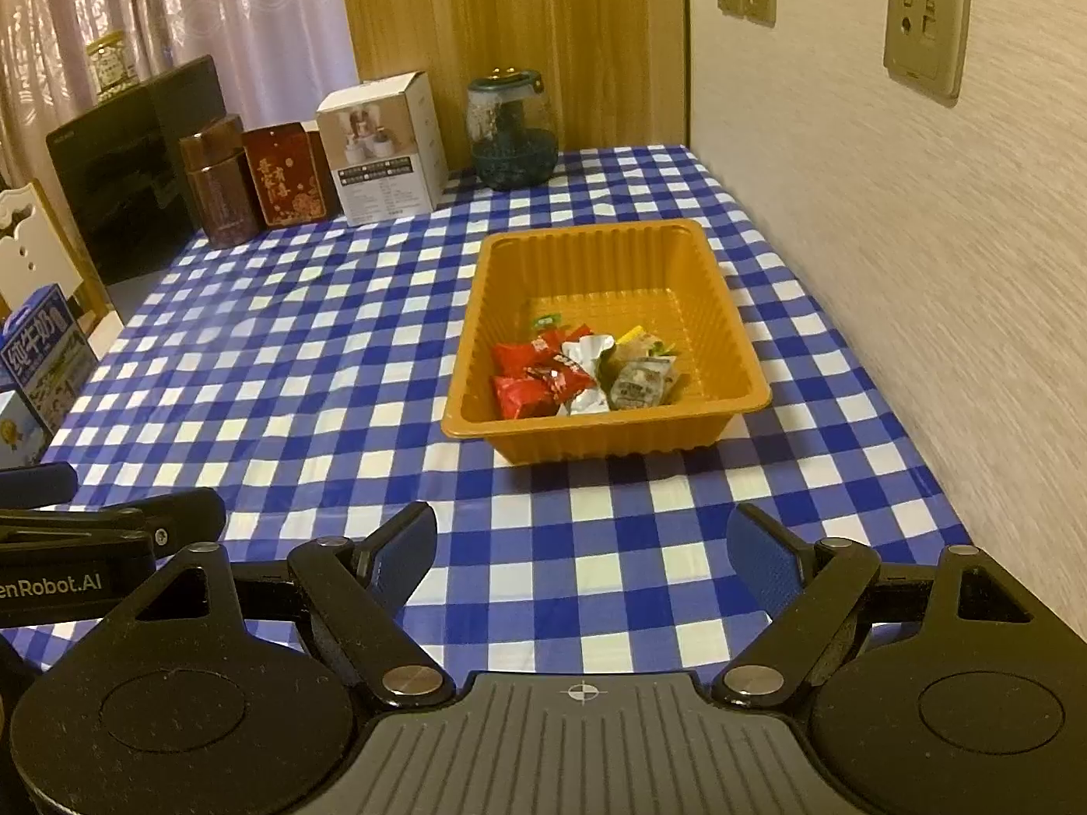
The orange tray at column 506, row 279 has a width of 8.5 inches.
